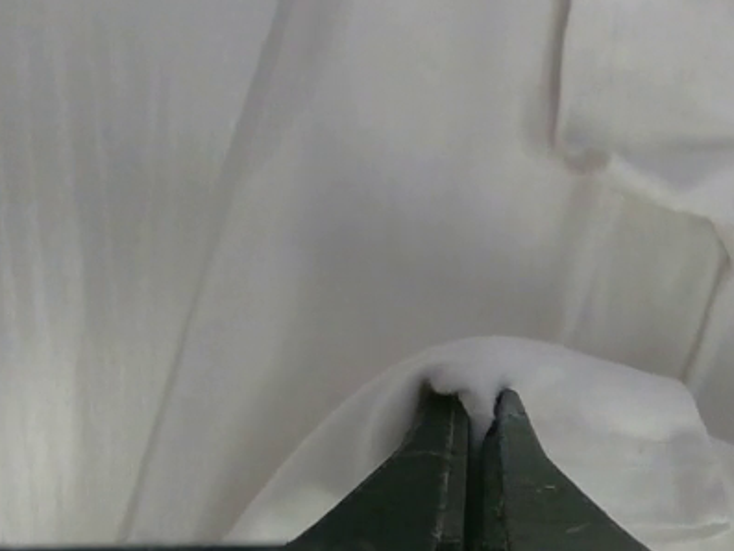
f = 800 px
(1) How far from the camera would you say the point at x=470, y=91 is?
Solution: It's 21.1 centimetres away.
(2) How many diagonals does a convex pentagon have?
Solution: Five diagonals.
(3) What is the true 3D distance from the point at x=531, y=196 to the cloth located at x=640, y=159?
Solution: My estimate is 3.9 centimetres.
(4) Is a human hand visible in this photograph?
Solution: No, none is visible.
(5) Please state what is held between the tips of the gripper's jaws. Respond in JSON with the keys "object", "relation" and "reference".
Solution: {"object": "fold of white cloth", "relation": "between", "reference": "gripper jaw tips"}
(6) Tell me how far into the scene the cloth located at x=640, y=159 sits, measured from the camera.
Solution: Looks like 23.7 centimetres.
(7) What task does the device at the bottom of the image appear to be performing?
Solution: Grasping or manipulating white fabric.
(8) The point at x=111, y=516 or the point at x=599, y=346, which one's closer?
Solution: Should be the point at x=111, y=516.
